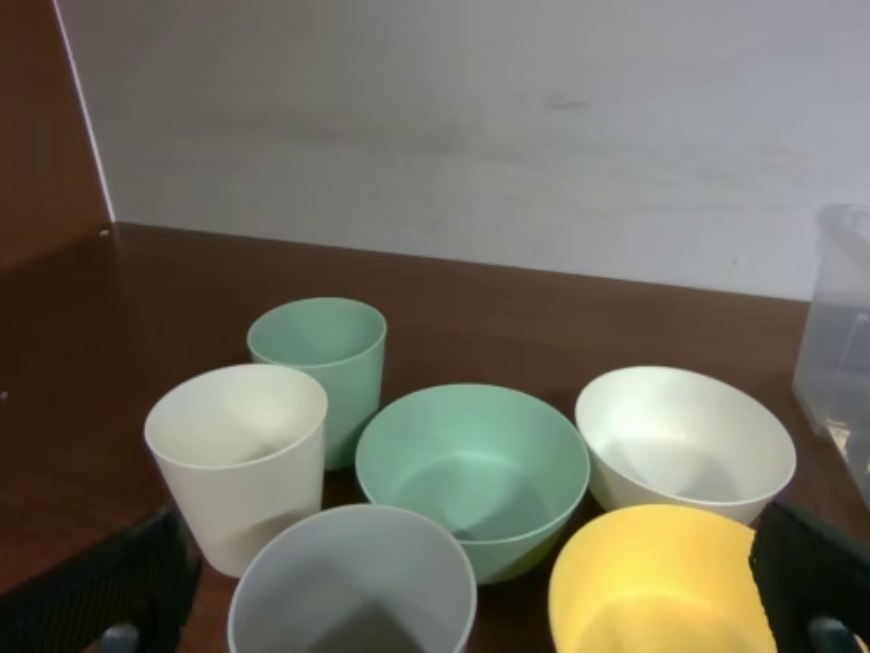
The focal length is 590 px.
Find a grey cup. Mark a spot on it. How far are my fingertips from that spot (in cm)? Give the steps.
Where the fingertips would meet: pixel (475, 536), depth ≈ 9.5 cm
Grey cup: pixel (359, 581), depth ≈ 22.9 cm
Ahead = object depth − fingertip depth = 22.9 − 9.5 = 13.4 cm
Right of the fingertips ≈ -4.6 cm
Down from the fingertips ≈ 6.5 cm
Distance = √(ahead² + right² + down²) = √(13.4² + (-4.6)² + 6.5²) = 15.6 cm
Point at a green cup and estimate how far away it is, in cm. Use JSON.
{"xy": [319, 336], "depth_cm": 37.3}
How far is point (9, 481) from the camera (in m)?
0.34
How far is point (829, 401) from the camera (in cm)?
39.4
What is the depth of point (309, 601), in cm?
22.1
